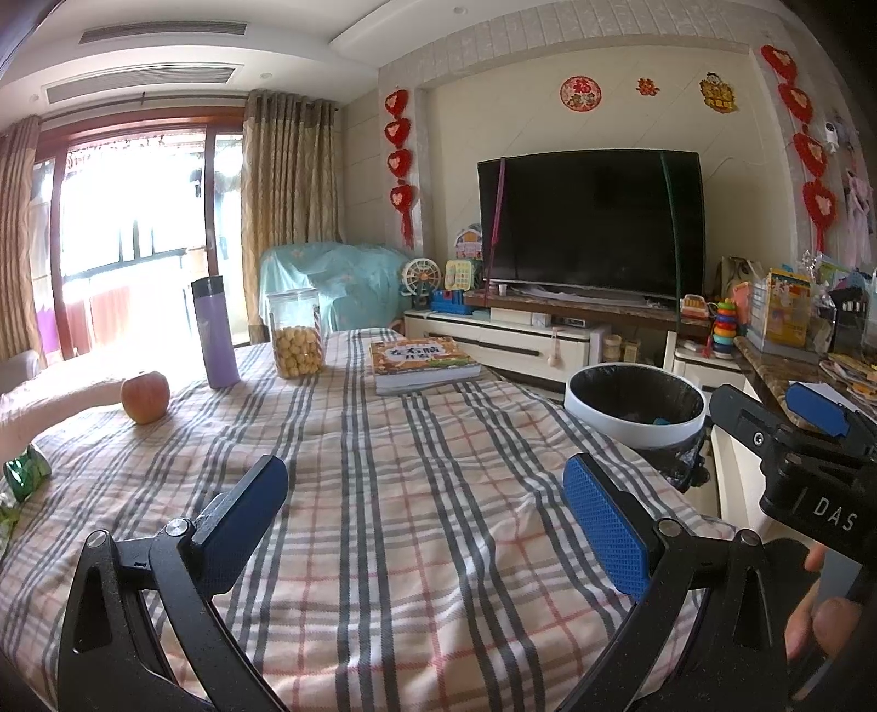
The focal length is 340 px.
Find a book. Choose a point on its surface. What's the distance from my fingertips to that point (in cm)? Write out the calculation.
Where the fingertips would meet: at (421, 449), depth ≈ 13.1 cm
Book: at (406, 364), depth ≈ 52.7 cm
Ahead = object depth - fingertip depth = 52.7 - 13.1 = 39.6 cm
Right of the fingertips ≈ -2.3 cm
Down from the fingertips ≈ -2.9 cm
Total distance = sqrt(ahead^2 + right^2 + down^2) = sqrt(39.6^2 + (-2.3)^2 + (-2.9)^2) = 39.8 cm
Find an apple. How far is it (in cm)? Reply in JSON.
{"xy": [147, 391], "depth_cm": 39.7}
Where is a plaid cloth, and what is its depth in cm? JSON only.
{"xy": [425, 569], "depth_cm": 19.8}
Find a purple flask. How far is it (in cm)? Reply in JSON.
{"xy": [208, 292], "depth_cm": 49.3}
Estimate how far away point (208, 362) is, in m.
0.515
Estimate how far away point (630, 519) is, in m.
0.067
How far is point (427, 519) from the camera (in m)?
0.246
